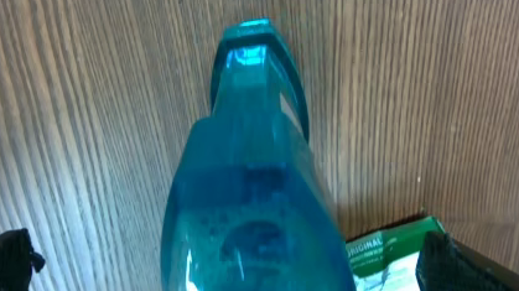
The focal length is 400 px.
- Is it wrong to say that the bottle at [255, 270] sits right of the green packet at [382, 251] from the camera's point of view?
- yes
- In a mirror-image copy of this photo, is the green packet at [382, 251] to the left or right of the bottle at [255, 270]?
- left
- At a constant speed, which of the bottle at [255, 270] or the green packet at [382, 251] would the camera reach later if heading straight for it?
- the green packet
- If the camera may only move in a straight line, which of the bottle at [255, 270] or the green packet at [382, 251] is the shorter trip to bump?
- the bottle
